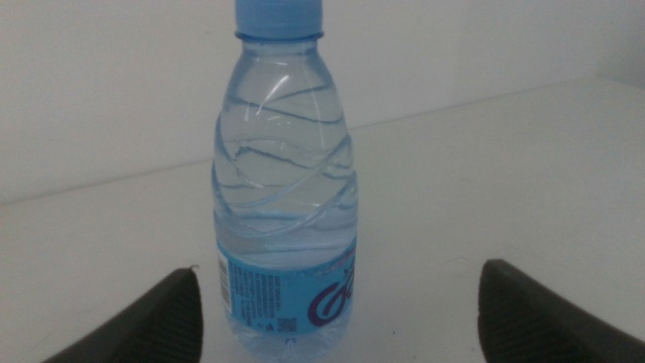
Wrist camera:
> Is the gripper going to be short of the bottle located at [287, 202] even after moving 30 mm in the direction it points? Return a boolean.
true
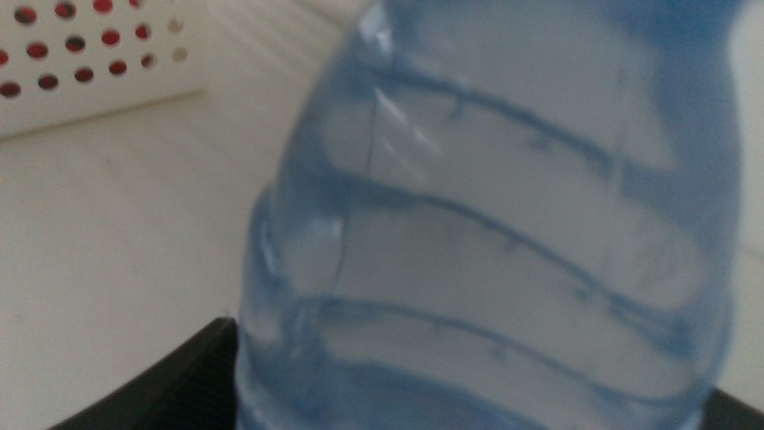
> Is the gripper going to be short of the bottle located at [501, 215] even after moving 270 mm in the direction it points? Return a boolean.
false
